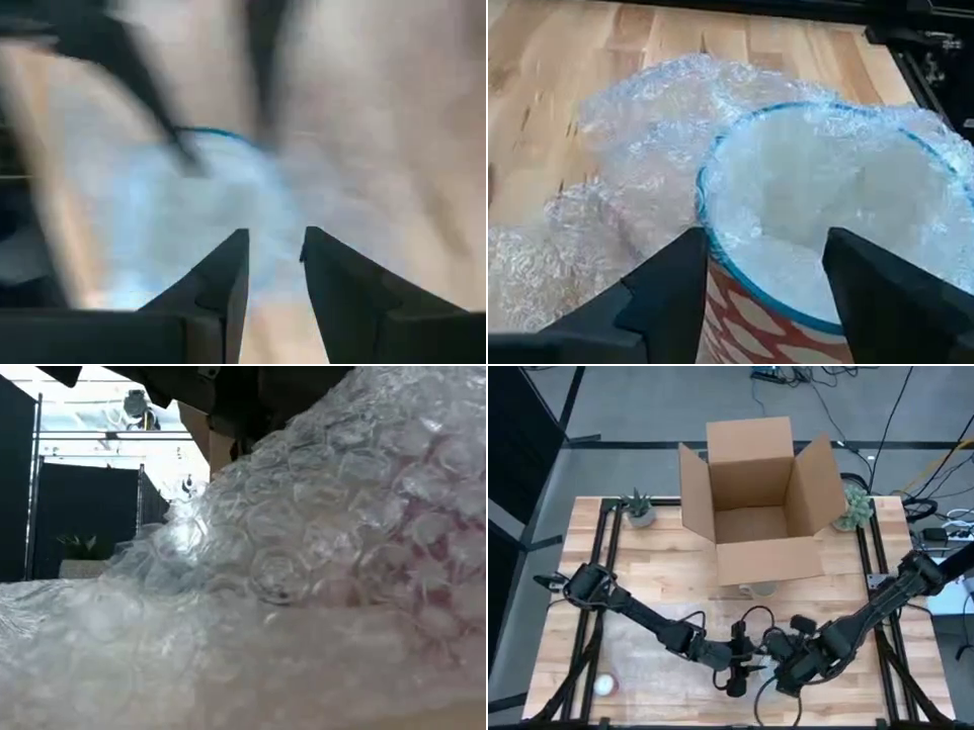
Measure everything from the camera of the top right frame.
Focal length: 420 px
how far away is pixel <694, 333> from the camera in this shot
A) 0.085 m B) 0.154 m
A)
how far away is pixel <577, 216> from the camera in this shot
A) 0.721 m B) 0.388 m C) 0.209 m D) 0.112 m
C)
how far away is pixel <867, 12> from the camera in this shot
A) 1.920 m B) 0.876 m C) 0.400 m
C)
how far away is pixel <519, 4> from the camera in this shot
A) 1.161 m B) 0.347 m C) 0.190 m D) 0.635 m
B)
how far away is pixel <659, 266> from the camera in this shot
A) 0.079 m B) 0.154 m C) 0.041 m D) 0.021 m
A)
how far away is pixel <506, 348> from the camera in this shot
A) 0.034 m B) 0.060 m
A)
